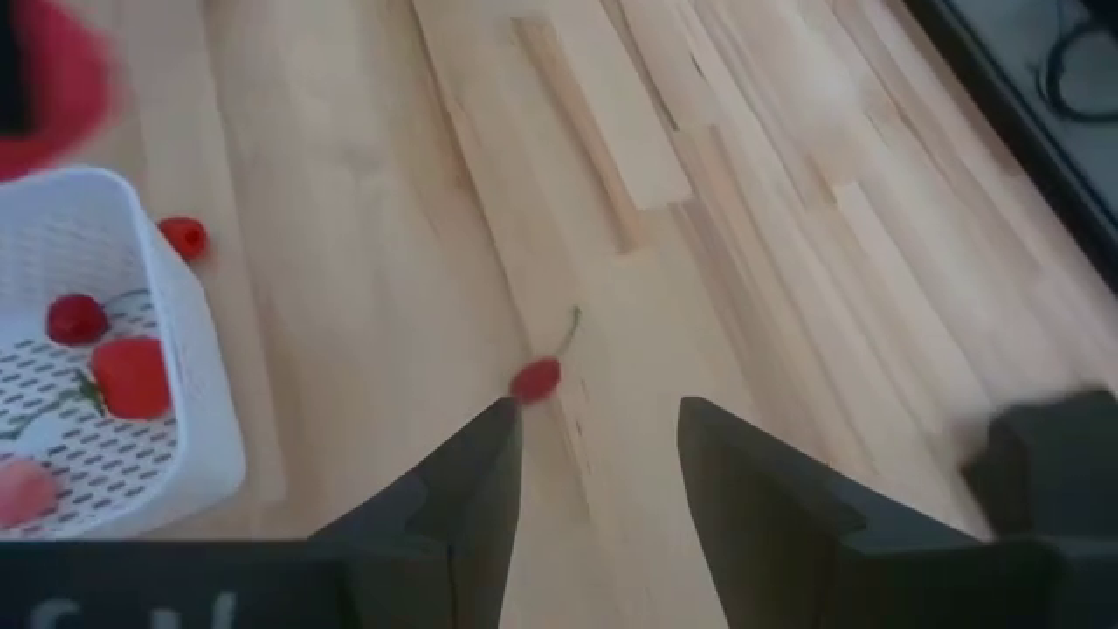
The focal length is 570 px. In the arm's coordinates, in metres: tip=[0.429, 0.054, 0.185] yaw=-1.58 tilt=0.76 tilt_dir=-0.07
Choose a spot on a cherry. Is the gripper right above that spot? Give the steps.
Cherry: at (538, 374)
Where the gripper would land: (553, 502)
Offset right in the image ≈ -0.009 m
Offset up in the image ≈ 0.066 m
Image right, in the arm's axes = (cos(yaw), sin(yaw)) = (cos(-1.58), sin(-1.58)) = (-0.009, -1.000)
Image up, in the arm's axes = (-sin(yaw), cos(yaw)) = (1.000, -0.009)
Move = offset right × image right + offset up × image up = -0.009 × (-0.009, -1.000) + 0.066 × (1.000, -0.009) = (0.066, 0.008) m
New position = tip + move = (0.429, 0.054) + (0.066, 0.008) = (0.495, 0.062) m
Length of the move = √(0.066² + 0.008²) = 0.066 m
Lined up (within 0.02 m)? 0.066 ≥ 0.02, so no
